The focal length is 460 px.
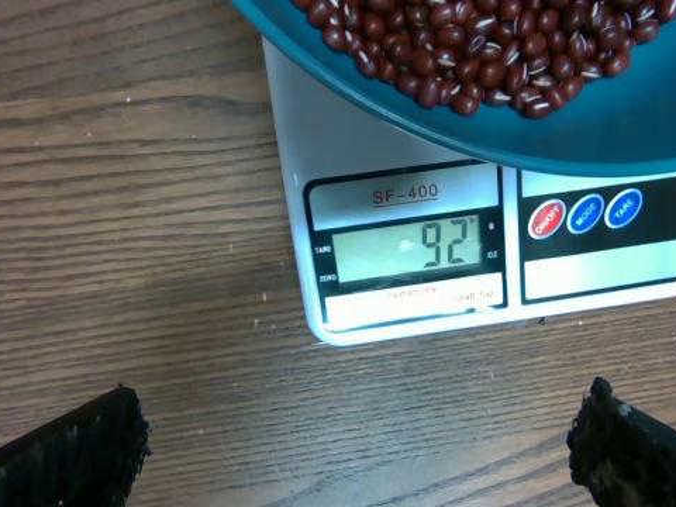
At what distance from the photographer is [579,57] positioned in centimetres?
12.2

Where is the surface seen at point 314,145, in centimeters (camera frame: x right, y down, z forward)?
(-0.7, -3.6, 15.3)

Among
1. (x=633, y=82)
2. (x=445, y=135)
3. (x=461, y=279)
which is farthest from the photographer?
(x=461, y=279)

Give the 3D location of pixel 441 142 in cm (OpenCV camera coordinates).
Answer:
(1.7, -1.8, 7.3)

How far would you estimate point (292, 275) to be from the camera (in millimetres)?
180

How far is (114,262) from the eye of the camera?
17.9 cm

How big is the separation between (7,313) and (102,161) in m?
0.069

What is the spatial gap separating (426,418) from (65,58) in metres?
0.194

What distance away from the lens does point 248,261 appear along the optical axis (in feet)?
0.587

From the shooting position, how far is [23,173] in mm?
175

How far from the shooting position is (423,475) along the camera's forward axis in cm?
19.2

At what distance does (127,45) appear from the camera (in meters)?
0.169

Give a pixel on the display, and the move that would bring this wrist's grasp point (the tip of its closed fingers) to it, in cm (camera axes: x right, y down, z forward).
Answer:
[409, 247], offset (2.0, -3.6, 6.6)

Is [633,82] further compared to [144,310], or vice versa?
[144,310]

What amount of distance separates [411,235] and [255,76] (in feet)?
0.268

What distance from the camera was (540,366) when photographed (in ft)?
0.609

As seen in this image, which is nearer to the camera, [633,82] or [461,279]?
[633,82]

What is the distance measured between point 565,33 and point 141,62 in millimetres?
142
